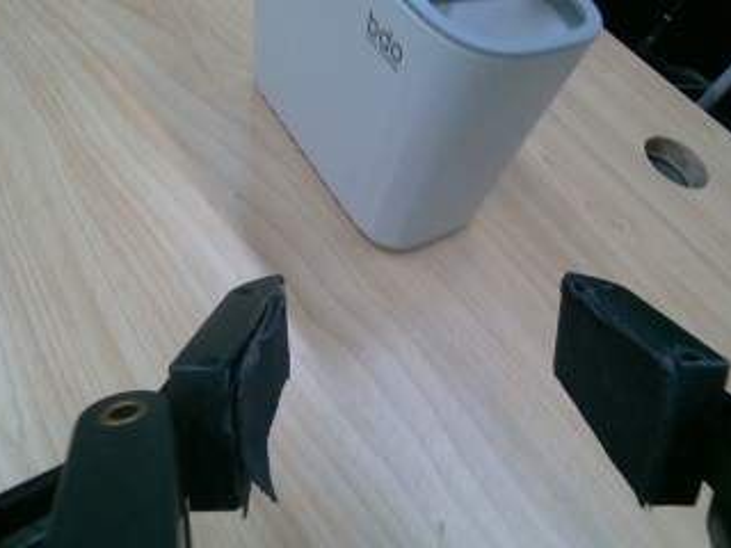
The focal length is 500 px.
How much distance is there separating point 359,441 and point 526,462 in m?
0.068

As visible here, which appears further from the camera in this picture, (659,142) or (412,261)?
(659,142)

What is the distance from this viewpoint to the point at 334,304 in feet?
0.706

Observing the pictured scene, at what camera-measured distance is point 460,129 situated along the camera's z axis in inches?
6.77

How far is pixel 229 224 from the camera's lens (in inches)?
8.86

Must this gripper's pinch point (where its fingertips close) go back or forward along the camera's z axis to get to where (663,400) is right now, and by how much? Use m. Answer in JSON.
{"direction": "back", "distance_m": 0.045}

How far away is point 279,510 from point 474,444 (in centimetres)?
7.8

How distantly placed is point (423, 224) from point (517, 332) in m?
0.066

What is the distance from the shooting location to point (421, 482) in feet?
0.602

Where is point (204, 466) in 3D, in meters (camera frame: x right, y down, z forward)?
(-0.023, 0.027, 0.071)

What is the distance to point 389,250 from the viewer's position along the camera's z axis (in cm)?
23.7

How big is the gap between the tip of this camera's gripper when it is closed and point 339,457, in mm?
95

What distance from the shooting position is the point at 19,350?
17.9 cm

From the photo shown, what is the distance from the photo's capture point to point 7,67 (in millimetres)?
247

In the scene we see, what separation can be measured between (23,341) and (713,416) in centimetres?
20.5

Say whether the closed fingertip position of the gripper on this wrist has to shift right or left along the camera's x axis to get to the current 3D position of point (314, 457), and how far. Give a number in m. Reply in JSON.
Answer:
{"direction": "left", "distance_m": 0.031}

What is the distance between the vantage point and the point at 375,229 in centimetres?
22.5

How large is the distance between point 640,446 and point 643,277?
22.3 centimetres

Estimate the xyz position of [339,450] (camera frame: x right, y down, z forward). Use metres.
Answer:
(-0.009, 0.065, 0.183)

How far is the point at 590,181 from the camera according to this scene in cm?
29.9

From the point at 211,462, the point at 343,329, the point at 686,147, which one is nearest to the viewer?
the point at 211,462

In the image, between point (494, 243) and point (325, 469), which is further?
point (494, 243)

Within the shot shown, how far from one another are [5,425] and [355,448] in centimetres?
11.7

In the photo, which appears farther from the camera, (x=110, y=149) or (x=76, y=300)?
(x=110, y=149)

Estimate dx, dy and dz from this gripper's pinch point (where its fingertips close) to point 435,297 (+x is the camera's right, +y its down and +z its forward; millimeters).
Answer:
(19, 5, 116)

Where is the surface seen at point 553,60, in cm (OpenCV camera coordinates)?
(6.3, -7.1, 16.2)

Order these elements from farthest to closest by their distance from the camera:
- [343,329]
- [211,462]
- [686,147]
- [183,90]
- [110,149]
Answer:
[686,147] → [183,90] → [110,149] → [343,329] → [211,462]
